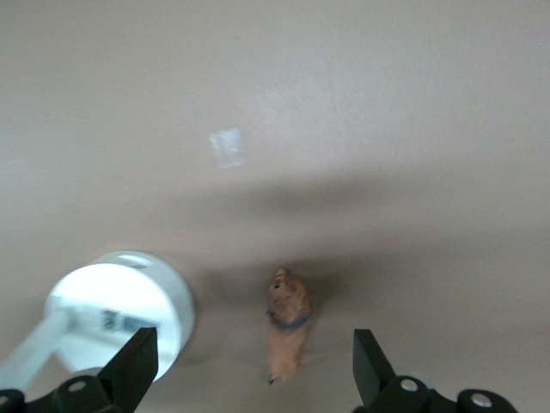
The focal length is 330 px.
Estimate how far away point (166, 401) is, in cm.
32.9
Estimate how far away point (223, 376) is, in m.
0.318
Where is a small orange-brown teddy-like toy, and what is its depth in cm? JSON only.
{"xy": [289, 298], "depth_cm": 22.8}
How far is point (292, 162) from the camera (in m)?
0.274
